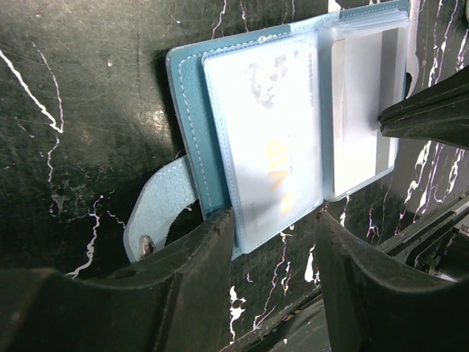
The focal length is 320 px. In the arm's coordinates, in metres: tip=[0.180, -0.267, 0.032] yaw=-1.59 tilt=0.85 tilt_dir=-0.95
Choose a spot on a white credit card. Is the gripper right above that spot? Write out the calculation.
White credit card: pixel (263, 76)
Where the gripper would land: (261, 210)
Offset right in the picture ≈ 0.001 m
Offset up in the picture ≈ 0.062 m
Picture right, in the arm's axes = (cos(yaw), sin(yaw)) = (cos(-1.59), sin(-1.59)) = (-0.019, -1.000)
Picture up, in the arm's axes = (-sin(yaw), cos(yaw)) = (1.000, -0.019)
Move = offset right * picture right + offset up * picture up = 0.001 * (-0.019, -1.000) + 0.062 * (1.000, -0.019) = (0.062, -0.002) m
Goal = tip + move = (0.180, -0.267) + (0.062, -0.002) = (0.242, -0.269) m
Length of the move = sqrt(0.062^2 + (-0.002)^2) = 0.062 m
Lined up (within 0.02 m)? 0.062 >= 0.02, so no
